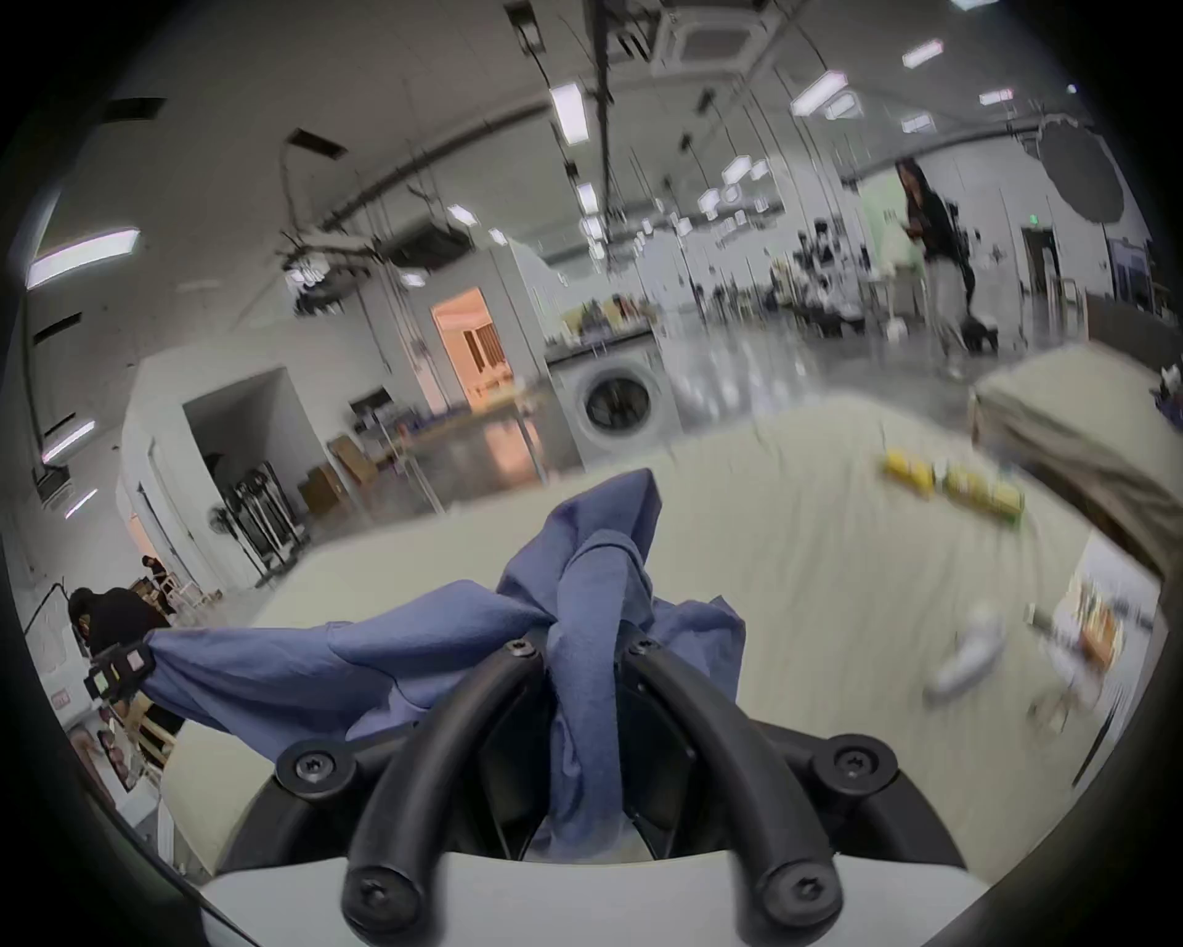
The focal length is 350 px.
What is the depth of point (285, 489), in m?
4.625
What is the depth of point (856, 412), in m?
0.705
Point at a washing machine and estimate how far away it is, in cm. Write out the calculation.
Location: (593, 380)
Opposite edges: (566, 417), (669, 380)
Span in the image = sqrt((669 - 566)^2 + (417 - 380)^2) = 109 px
Real span: about 58.5 cm
Distance = focal length * real span / span in the image = 350 * 58.5 / 109 = 187.8 cm
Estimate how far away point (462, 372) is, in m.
6.564
